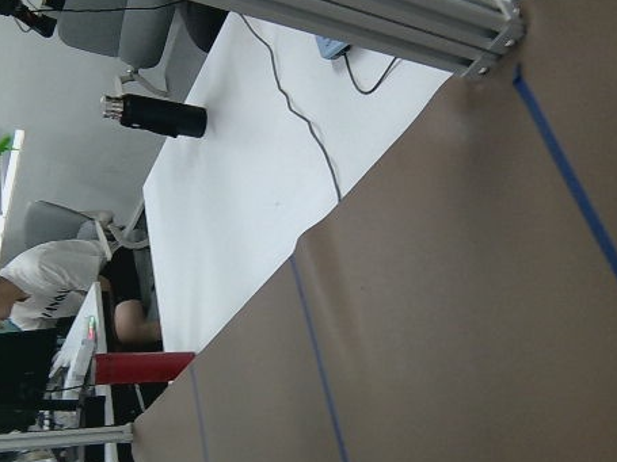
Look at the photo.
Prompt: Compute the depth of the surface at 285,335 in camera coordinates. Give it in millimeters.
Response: Roughly 854 millimetres

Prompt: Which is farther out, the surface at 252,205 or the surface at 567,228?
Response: The surface at 252,205

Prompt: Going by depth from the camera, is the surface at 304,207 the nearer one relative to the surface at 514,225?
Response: No

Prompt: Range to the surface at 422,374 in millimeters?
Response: Roughly 625 millimetres

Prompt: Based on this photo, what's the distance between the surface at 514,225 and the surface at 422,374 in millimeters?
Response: Roughly 179 millimetres

